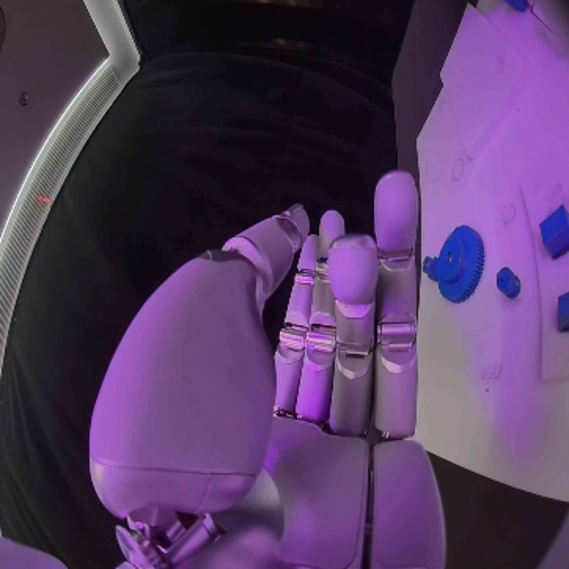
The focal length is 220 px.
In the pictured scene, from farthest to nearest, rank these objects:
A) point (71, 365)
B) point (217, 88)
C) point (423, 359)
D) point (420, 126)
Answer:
point (217, 88) > point (71, 365) > point (420, 126) > point (423, 359)

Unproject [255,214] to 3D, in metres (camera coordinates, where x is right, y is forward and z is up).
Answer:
(-0.088, 0.649, 0.175)

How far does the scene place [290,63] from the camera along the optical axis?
0.81m

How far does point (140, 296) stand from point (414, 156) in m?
0.78

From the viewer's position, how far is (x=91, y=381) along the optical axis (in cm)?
50.7

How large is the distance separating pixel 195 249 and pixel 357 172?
574mm

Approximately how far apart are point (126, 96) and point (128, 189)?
1.961 feet

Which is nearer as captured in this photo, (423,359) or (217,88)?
(423,359)

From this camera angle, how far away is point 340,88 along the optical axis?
76.4 cm

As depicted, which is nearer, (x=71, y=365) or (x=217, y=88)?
(x=71, y=365)

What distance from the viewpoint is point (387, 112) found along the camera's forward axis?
752 millimetres

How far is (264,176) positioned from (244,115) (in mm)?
275

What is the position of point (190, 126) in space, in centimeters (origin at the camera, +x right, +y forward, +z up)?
(-37.4, 74.6, 53.7)

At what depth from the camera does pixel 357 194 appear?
0.66m

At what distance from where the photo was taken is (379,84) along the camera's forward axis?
0.78 meters

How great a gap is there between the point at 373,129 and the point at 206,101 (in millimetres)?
704

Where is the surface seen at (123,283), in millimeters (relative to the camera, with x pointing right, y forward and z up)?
(-555, 604, 6)

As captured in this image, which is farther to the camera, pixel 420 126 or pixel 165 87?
pixel 165 87

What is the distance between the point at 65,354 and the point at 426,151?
118.2 cm

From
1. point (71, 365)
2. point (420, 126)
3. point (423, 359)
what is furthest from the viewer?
point (71, 365)

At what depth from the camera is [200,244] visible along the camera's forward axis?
0.63m

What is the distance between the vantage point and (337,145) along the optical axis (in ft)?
2.30

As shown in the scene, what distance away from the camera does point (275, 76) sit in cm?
78.8
